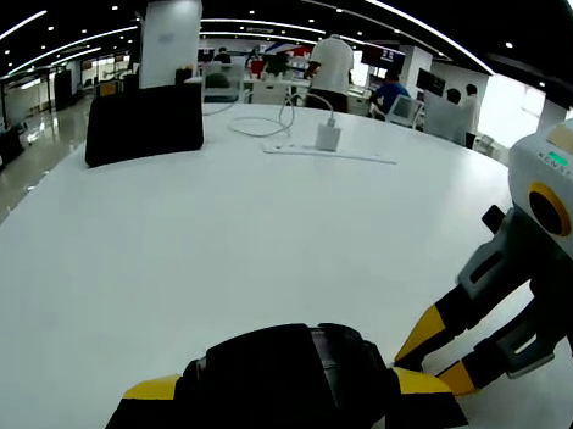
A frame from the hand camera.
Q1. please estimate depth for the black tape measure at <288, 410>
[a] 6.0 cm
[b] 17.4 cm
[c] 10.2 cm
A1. [a]

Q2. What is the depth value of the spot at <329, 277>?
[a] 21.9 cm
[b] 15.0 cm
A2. [a]

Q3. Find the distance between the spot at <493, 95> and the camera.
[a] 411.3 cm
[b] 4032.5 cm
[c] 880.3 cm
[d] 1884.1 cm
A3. [a]

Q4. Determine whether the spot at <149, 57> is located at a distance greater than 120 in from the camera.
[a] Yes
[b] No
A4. [a]

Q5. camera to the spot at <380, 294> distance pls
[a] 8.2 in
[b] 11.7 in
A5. [a]

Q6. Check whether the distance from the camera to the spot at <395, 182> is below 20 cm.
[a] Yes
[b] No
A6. [b]

